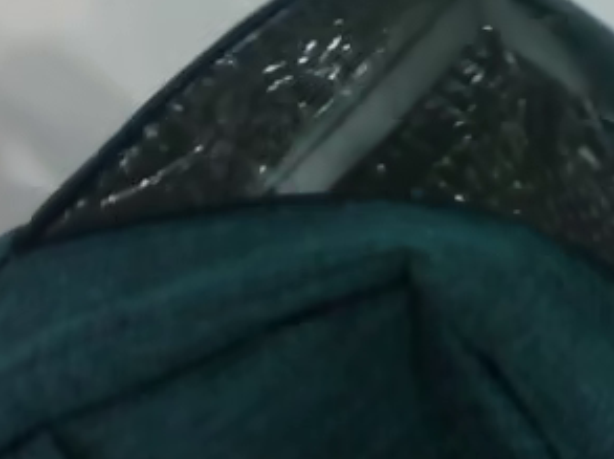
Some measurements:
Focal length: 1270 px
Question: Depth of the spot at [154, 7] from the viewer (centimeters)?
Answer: approximately 40.9cm

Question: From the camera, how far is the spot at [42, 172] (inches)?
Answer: approximately 13.9in

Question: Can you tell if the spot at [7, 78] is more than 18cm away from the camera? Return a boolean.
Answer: true

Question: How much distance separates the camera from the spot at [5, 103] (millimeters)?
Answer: approximately 352mm

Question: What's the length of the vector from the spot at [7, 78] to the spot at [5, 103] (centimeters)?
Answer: approximately 0.8cm

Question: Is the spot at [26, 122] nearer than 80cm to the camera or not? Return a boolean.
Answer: true

